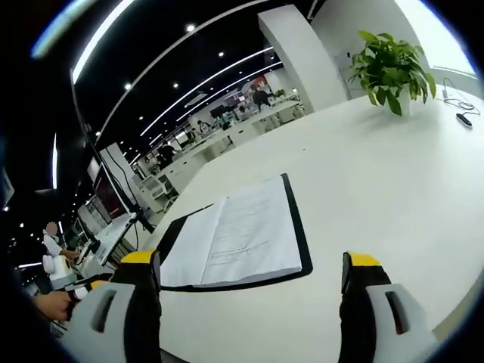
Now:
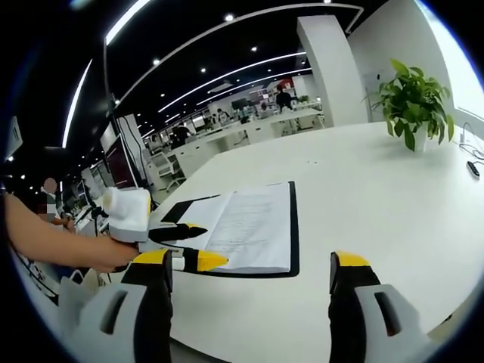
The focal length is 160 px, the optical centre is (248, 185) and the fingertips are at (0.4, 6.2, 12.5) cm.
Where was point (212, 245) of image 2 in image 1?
[213, 258]
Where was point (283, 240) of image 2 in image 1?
[287, 238]
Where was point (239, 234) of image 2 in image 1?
[239, 240]
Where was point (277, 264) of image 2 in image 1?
[286, 265]
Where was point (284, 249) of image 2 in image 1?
[290, 247]
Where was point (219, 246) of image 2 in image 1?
[221, 257]
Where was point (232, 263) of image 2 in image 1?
[237, 274]
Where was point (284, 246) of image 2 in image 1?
[289, 243]
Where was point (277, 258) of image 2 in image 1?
[284, 258]
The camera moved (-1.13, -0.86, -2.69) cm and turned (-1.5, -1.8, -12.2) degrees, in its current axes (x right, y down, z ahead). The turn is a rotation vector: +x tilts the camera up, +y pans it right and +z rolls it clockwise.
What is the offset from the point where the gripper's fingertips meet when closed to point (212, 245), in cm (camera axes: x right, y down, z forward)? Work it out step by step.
In image 1: (213, 258)
Lens distortion: small
Without the rotation = (213, 258) rotated by (1.5, 1.8, 12.2) degrees = (205, 244)
Shift in x = 205 − 212 = -7 px, too small to triangulate
Depth ≈ 33.1 cm
Right of the camera ≈ -7.9 cm
Down from the camera ≈ 13.4 cm
From the fingertips = (right, down, depth) − fingertips = (-7.9, 13.4, 33.1) − (0.4, 6.2, 12.5) = (-8.3, 7.2, 20.6) cm
Between the fingers? no
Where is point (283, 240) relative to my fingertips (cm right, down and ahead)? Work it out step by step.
In image 1: (287, 238)
Lens distortion: small
Without the rotation = (287, 238) rotated by (1.5, 1.8, 12.2) degrees = (280, 241)
Shift in x = 280 − 283 = -3 px, too small to triangulate
Depth ≈ 28.0 cm
Right of the camera ≈ 6.5 cm
Down from the camera ≈ 10.4 cm
From the fingertips = (right, down, depth) − fingertips = (6.5, 10.4, 28.0) − (0.4, 6.2, 12.5) = (6.1, 4.2, 15.5) cm
Between the fingers? no
